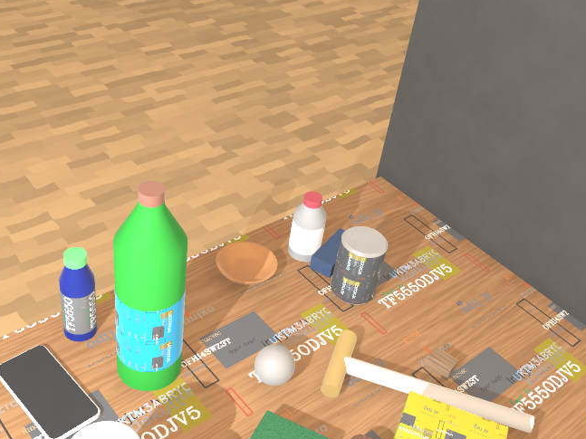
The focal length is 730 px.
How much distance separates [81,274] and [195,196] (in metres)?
1.388

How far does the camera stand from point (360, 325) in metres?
1.142

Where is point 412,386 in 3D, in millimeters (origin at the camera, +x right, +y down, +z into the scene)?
(169, 236, 1032)

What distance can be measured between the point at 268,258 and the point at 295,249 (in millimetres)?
50

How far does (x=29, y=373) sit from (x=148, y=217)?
31.4cm

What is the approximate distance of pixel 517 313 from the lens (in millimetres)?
1209

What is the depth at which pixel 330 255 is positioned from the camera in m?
1.220

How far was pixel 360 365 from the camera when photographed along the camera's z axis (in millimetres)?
1046

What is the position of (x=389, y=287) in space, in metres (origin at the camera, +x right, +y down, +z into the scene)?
(0.162, 0.114, 1.219)

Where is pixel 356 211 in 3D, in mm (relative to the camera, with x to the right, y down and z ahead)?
(119, -15, 1371)

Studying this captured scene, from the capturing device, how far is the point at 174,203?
7.616ft

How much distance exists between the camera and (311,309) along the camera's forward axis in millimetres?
1156

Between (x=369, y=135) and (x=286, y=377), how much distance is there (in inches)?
74.68

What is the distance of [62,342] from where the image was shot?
104.2 cm

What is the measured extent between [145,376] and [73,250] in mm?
194

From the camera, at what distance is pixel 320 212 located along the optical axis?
1.194 metres

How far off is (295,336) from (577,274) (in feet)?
1.561

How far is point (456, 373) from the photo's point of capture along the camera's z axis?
109.0 cm
